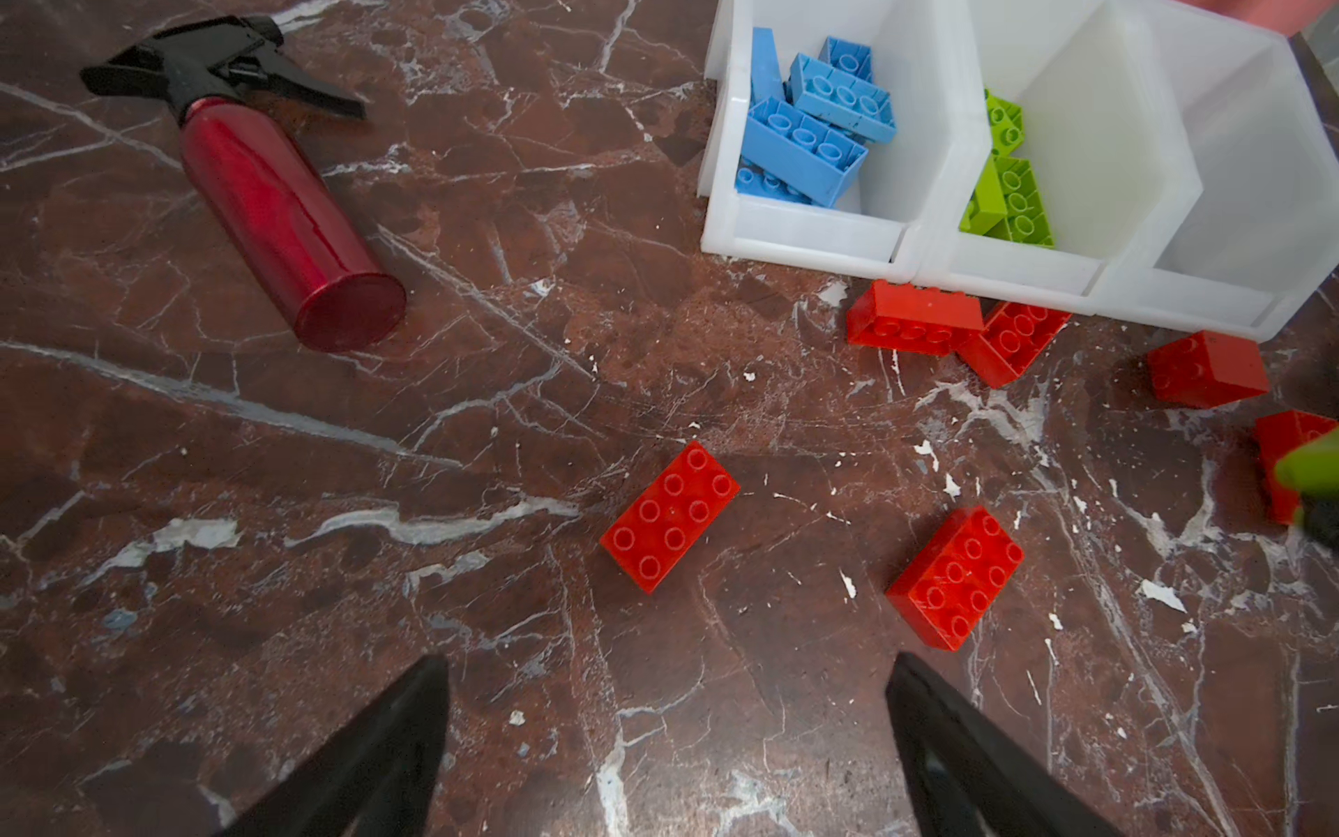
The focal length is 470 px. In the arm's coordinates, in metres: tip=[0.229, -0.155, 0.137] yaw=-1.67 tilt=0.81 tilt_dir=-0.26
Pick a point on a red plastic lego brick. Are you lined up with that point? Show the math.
Red plastic lego brick: pixel (648, 538)
Going straight down, the gripper lands at: (615, 632)
Offset right in the image ≈ 0.012 m
Offset up in the image ≈ 0.037 m
Image right, in the arm's axes = (cos(yaw), sin(yaw)) = (cos(-1.67), sin(-1.67)) = (-0.099, -0.995)
Image up, in the arm's axes = (-sin(yaw), cos(yaw)) = (0.995, -0.099)
Move = offset right × image right + offset up × image up = 0.012 × (-0.099, -0.995) + 0.037 × (0.995, -0.099) = (0.036, -0.016) m
Target = tip + move = (0.229, -0.155) + (0.036, -0.016) = (0.265, -0.171) m
Distance to move = √(0.036² + (-0.016)²) = 0.039 m
Lined up (within 0.02 m)? 0.039 ≥ 0.02, so no
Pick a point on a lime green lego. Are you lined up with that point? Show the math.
Lime green lego: pixel (987, 210)
Going straight down, the gripper lands at: (615, 632)
Offset right in the image ≈ 0.210 m
Offset up in the image ≈ 0.213 m
Image right, in the arm's axes = (cos(yaw), sin(yaw)) = (cos(-1.67), sin(-1.67)) = (-0.099, -0.995)
Image up, in the arm's axes = (-sin(yaw), cos(yaw)) = (0.995, -0.099)
Move = offset right × image right + offset up × image up = 0.210 × (-0.099, -0.995) + 0.213 × (0.995, -0.099) = (0.191, -0.230) m
Target = tip + move = (0.229, -0.155) + (0.191, -0.230) = (0.420, -0.385) m
Distance to move = √(0.191² + (-0.230)²) = 0.299 m
Lined up (within 0.02 m)? 0.299 ≥ 0.02, so no
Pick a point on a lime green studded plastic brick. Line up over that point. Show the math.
Lime green studded plastic brick: pixel (1006, 114)
Going straight down, the gripper lands at: (615, 632)
Offset right in the image ≈ 0.269 m
Offset up in the image ≈ 0.315 m
Image right, in the arm's axes = (cos(yaw), sin(yaw)) = (cos(-1.67), sin(-1.67)) = (-0.099, -0.995)
Image up, in the arm's axes = (-sin(yaw), cos(yaw)) = (0.995, -0.099)
Move = offset right × image right + offset up × image up = 0.269 × (-0.099, -0.995) + 0.315 × (0.995, -0.099) = (0.287, -0.299) m
Target = tip + move = (0.229, -0.155) + (0.287, -0.299) = (0.516, -0.454) m
Distance to move = √(0.287² + (-0.299)²) = 0.414 m
Lined up to begin with (within 0.02 m)? 0.414 ≥ 0.02, so no
